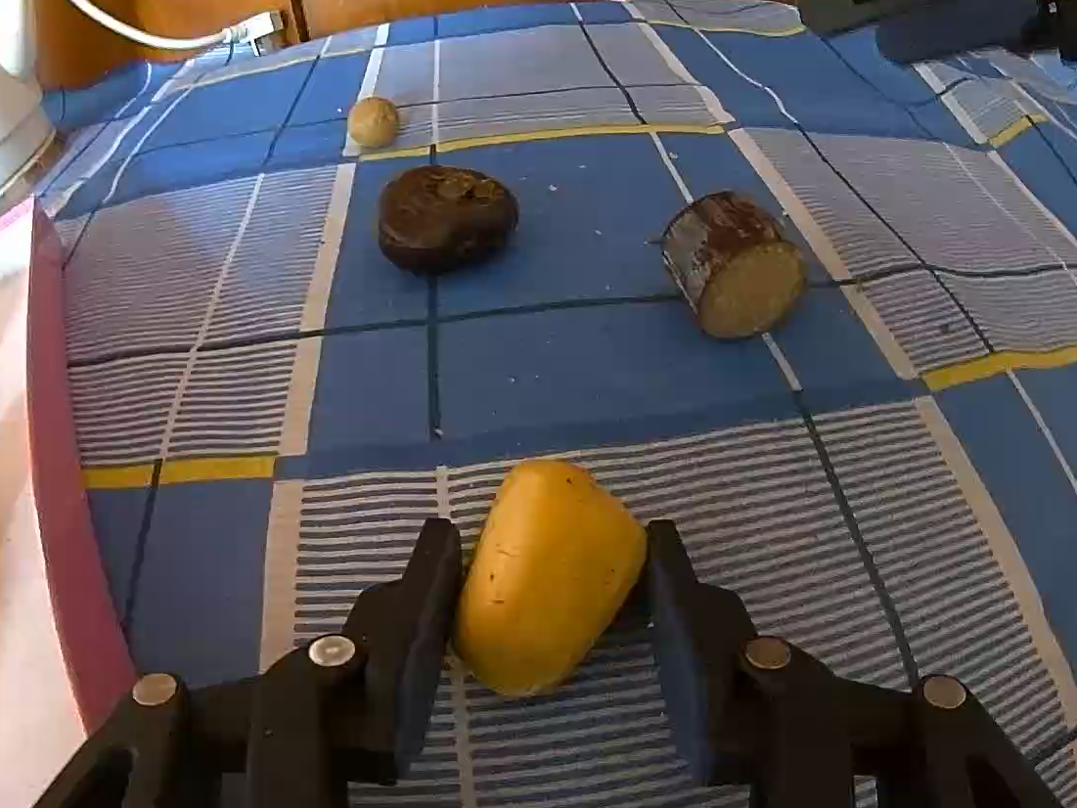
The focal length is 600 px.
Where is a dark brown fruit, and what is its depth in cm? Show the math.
Pixel: (446, 218)
Endpoints: (377, 220), (517, 220)
Apparent size = 517 - 377 = 140 px
Actual size ≈ 4.4 cm
Depth = focal length · actual size / apparent size = 600 · 4.4 / 140 = 18.9 cm
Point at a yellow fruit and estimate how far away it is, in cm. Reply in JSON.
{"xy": [547, 575], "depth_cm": 9.8}
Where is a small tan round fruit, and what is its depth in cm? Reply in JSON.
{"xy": [373, 122], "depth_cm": 23.4}
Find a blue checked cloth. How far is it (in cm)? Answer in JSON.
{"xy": [552, 247], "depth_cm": 19.4}
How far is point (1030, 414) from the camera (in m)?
0.142
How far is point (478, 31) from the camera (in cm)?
34.0
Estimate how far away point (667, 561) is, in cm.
10.3
